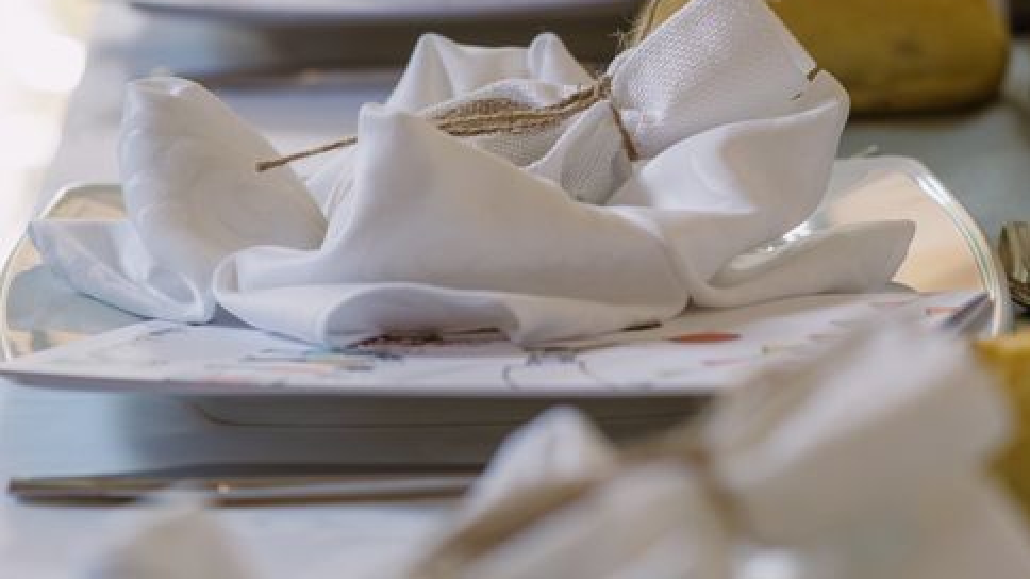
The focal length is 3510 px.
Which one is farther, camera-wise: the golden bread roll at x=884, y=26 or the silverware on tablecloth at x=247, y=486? the golden bread roll
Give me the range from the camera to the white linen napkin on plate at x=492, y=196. 87.4 centimeters
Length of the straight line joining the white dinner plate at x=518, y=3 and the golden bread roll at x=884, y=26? 16.3 centimeters
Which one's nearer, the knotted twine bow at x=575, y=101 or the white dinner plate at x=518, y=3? the knotted twine bow
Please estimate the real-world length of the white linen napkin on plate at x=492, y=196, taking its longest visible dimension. 22.6 centimeters
